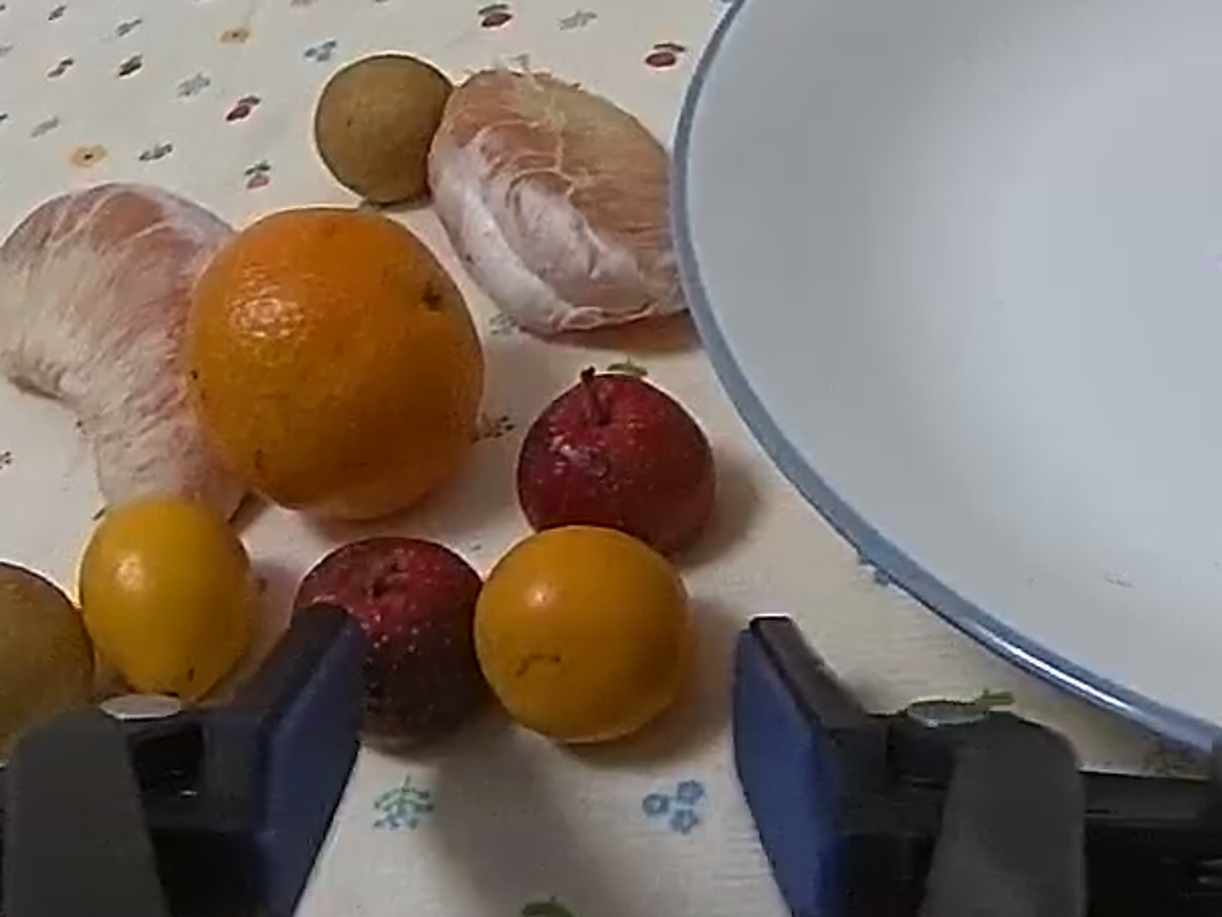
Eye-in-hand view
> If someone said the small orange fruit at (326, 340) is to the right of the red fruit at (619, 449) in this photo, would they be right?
no
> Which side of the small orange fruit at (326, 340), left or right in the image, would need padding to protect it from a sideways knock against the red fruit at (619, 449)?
right
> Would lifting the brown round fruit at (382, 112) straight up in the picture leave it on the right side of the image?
no
